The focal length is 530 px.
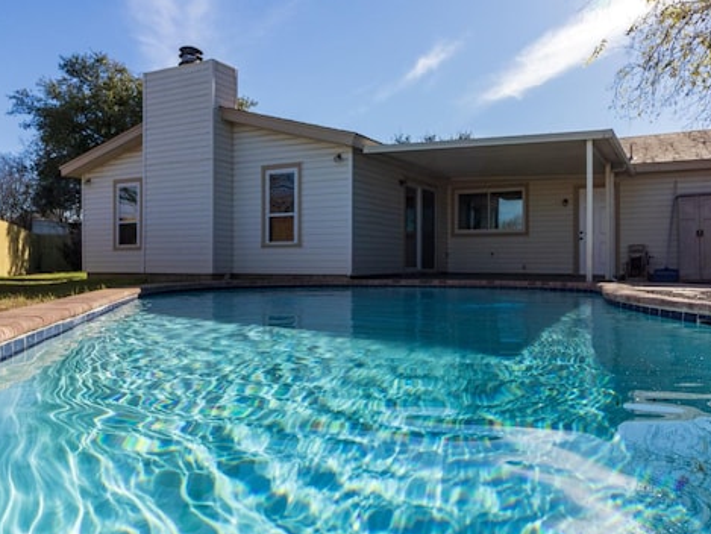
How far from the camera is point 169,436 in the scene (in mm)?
2382

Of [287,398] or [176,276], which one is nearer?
[287,398]

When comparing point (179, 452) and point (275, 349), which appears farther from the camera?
point (275, 349)

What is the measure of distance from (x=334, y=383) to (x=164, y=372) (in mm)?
1153

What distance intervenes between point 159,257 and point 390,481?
11.0m

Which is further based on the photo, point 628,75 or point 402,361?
point 628,75

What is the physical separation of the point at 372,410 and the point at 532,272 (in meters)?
10.6

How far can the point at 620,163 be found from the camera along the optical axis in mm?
9878

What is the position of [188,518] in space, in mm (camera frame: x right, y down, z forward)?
(-506, 768, 1705)

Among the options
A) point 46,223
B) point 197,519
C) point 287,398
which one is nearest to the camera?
point 197,519

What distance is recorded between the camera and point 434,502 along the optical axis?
1751mm

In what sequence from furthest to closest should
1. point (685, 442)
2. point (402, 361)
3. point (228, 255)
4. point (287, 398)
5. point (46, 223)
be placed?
point (46, 223) > point (228, 255) > point (402, 361) > point (287, 398) > point (685, 442)

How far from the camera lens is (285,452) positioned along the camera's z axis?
2.18 m

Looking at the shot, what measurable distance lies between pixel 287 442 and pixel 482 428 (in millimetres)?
857

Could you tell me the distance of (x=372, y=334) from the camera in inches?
194

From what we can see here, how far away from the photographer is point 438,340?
4.52 meters

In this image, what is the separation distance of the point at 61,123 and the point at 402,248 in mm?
15697

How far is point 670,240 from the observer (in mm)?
10847

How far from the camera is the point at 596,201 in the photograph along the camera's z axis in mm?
11575

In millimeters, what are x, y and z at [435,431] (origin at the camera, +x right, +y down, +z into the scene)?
(359, 723, 2348)

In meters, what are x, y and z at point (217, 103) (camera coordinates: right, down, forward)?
(-2.82, -3.37, 11.01)

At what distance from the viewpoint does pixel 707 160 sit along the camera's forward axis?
9.87m

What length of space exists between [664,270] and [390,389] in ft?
31.4
